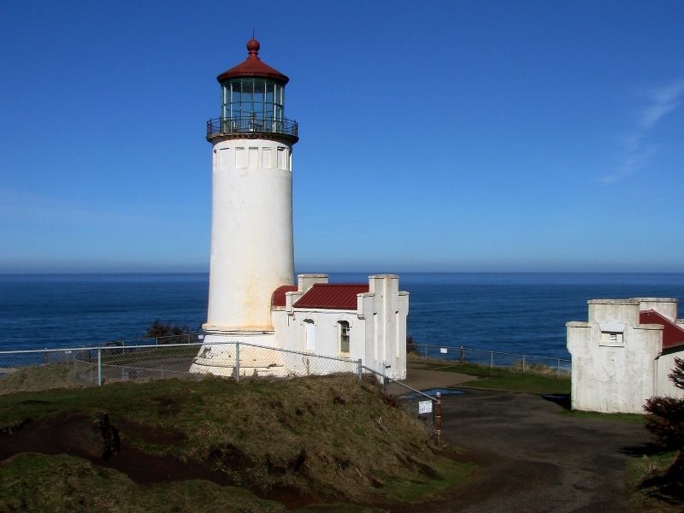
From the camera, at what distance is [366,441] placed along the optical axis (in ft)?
44.9

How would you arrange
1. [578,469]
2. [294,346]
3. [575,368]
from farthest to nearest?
1. [294,346]
2. [575,368]
3. [578,469]

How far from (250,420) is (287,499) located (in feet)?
6.69

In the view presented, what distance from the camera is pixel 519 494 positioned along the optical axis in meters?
12.9

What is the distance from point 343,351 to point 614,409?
28.3ft

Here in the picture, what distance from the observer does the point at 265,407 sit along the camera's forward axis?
517 inches

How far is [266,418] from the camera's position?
12.8 m

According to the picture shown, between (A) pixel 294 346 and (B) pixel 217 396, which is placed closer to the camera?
(B) pixel 217 396

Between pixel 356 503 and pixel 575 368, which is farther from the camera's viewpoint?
pixel 575 368

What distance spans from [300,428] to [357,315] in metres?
11.4

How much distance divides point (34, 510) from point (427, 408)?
9.50 metres

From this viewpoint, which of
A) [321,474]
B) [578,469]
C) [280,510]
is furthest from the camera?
[578,469]

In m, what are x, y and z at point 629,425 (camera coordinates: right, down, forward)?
(7.46, 4.38, 19.30)

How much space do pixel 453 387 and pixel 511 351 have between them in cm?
3170

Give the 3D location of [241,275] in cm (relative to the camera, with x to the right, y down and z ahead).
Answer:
(-346, 66, 2559)

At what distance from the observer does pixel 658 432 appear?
13195 mm

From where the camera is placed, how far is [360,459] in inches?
508

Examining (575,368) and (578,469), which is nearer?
(578,469)

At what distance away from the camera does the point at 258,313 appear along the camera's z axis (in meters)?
25.9

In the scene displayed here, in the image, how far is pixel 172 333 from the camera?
42.3 meters

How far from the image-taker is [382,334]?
25406 mm

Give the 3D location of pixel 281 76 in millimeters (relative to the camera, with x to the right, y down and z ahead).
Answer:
(-2082, -6216, 25688)

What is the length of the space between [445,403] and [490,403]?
136 centimetres
